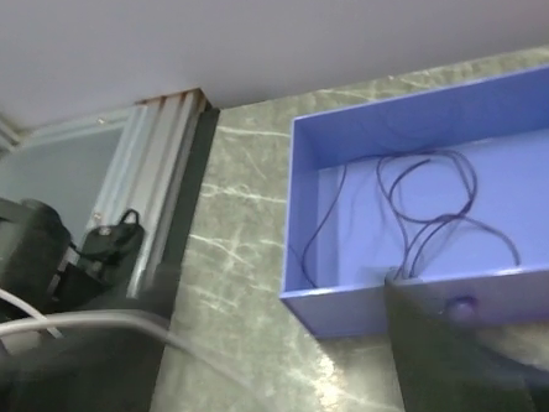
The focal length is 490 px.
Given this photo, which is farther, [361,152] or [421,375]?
[361,152]

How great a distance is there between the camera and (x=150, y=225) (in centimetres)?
50.6

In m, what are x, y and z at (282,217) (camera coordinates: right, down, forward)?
(0.008, 0.011, 0.453)

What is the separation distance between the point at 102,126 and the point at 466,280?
0.516m

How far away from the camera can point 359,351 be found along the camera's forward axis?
35.3 cm

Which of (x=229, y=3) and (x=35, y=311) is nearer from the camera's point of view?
(x=35, y=311)

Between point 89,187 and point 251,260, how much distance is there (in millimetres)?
253

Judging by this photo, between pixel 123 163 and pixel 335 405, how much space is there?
37.7 centimetres

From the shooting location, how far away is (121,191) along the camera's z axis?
55.1cm

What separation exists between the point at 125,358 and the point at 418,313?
64 mm

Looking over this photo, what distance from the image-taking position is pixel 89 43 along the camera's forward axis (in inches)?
22.53

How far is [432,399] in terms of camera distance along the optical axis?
0.092 meters

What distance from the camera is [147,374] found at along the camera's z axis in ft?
0.395

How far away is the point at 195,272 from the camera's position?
1.481ft

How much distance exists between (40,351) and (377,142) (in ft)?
1.235

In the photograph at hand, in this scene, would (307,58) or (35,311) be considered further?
(307,58)

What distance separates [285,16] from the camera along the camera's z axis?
508mm

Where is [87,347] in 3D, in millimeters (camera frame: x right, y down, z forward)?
(-34, 25, 88)

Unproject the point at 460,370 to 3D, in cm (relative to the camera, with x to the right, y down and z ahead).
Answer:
(3.0, 2.6, 7.6)

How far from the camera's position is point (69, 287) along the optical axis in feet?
1.322

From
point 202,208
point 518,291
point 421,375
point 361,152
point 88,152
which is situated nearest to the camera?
point 421,375

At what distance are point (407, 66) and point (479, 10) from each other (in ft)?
0.297

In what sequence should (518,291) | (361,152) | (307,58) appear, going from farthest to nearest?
(307,58), (361,152), (518,291)
